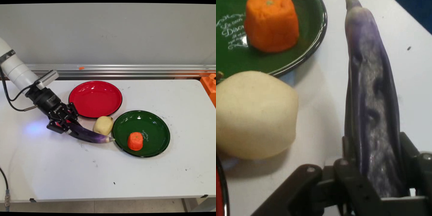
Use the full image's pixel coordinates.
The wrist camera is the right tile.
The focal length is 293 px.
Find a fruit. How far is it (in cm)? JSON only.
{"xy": [245, 113], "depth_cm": 22.8}
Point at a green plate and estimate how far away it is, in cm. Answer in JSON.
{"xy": [310, 39], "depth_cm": 34.1}
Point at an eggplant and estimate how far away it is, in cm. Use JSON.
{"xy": [372, 107], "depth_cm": 17.5}
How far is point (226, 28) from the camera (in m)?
0.367
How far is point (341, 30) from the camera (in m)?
0.389
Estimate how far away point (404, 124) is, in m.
0.307
